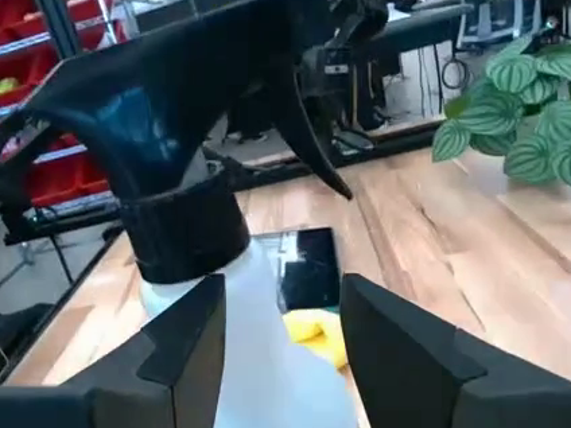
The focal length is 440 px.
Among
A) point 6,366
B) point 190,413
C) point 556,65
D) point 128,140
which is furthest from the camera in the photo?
point 556,65

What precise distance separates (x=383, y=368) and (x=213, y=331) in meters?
0.03

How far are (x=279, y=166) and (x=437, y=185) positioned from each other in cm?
27.6

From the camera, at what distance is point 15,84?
2.71 metres

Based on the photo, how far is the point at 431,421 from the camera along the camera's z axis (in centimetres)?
6.7

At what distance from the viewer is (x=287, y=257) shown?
486mm

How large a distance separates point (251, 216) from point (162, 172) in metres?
0.53

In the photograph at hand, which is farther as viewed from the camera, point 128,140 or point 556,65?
point 556,65

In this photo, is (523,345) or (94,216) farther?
(94,216)

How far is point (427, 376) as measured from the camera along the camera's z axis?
0.07 metres

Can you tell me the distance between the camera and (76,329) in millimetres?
462

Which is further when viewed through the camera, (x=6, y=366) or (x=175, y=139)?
(x=6, y=366)

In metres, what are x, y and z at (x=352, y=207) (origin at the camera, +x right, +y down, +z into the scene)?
(0.084, -0.008, 0.575)

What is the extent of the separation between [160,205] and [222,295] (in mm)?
28

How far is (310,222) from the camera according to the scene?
1.858ft

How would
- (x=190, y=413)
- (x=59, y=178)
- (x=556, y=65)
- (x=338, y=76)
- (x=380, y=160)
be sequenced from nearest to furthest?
(x=190, y=413) < (x=556, y=65) < (x=338, y=76) < (x=380, y=160) < (x=59, y=178)

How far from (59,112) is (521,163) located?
50.9 centimetres

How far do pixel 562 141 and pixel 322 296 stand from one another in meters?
0.30

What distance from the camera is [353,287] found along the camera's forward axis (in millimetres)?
98

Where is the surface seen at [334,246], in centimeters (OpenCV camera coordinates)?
(5.3, 3.6, 48.7)

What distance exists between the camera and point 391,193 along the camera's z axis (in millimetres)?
591

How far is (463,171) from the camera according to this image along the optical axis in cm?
59.6

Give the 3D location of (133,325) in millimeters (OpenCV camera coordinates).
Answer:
(-158, 116, 443)
